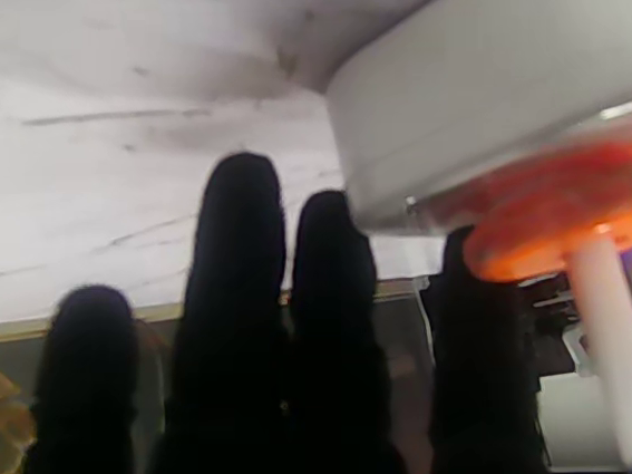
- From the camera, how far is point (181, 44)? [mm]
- 110 mm.
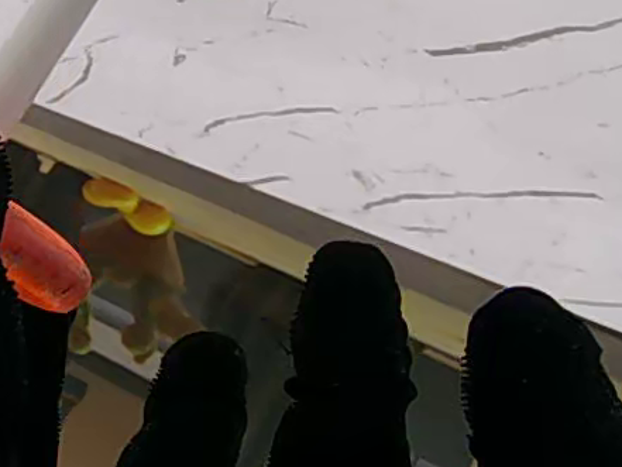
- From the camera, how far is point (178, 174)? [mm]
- 691 mm.
